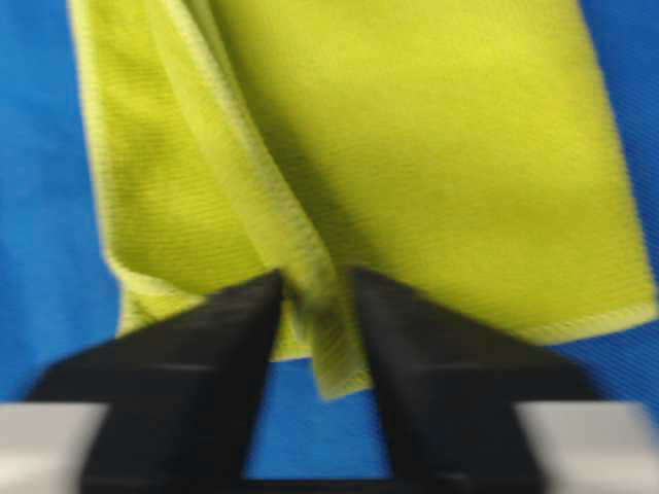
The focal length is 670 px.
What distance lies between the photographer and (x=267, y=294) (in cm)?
13.0

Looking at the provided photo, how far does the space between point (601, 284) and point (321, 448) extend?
93 millimetres

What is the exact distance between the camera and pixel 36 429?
0.253 feet

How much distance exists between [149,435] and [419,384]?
0.037 m

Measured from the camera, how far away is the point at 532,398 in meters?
0.081

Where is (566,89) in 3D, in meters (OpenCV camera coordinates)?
(0.069, -0.048, 0.191)

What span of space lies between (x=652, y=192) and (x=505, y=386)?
13.9 cm

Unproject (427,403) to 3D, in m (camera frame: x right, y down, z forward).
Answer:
(0.014, 0.020, 0.090)

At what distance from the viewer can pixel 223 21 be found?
0.661ft

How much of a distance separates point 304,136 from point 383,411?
0.317ft

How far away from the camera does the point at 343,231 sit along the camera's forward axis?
0.629ft

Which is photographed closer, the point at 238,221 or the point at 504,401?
the point at 504,401

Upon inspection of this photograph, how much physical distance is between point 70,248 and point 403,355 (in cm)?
14.3

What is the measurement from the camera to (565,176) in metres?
0.189

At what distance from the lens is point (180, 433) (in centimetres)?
7.7

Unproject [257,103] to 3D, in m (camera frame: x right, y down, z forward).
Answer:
(-0.020, -0.045, 0.198)

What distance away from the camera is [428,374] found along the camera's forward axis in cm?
9.0

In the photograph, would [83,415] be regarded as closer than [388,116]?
Yes

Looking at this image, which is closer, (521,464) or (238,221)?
(521,464)

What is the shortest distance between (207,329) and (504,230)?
109 millimetres

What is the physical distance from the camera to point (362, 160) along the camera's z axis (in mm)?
194
